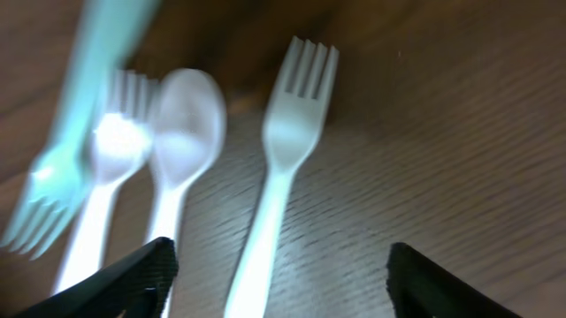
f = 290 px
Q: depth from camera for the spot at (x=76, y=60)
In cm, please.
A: About 13.3 centimetres from the camera.
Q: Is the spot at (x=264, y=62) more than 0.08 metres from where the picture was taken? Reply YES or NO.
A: YES.
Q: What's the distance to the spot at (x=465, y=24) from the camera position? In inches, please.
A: The spot at (x=465, y=24) sits about 5.0 inches away.
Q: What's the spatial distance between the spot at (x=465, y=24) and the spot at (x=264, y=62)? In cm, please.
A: That's roughly 9.2 centimetres.
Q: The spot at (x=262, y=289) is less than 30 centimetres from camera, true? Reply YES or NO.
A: YES.
